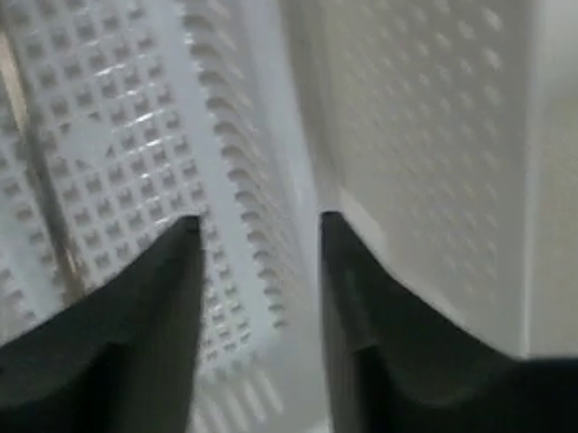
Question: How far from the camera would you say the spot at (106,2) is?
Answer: Approx. 20.1 centimetres

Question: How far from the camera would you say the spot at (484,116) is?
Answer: Approx. 16.5 centimetres

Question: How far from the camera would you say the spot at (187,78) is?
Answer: Approx. 22.4 centimetres

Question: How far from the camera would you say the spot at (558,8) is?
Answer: Approx. 26.9 centimetres

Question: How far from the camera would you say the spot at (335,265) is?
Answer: Approx. 11.3 centimetres

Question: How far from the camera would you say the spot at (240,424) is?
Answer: Approx. 29.5 centimetres

